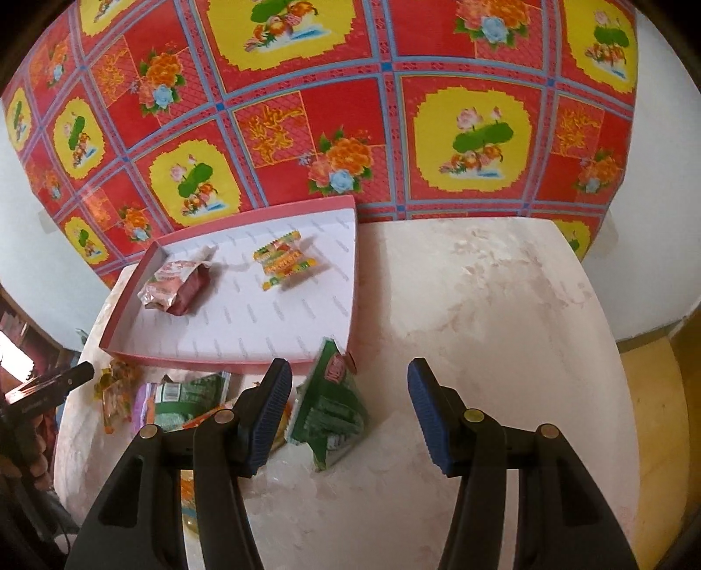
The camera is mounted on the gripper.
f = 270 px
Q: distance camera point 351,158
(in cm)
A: 23 cm
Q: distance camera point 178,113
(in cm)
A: 18 cm
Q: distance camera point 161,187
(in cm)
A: 24 cm
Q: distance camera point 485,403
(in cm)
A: 15 cm
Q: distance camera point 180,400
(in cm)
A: 15 cm
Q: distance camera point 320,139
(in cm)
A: 21 cm
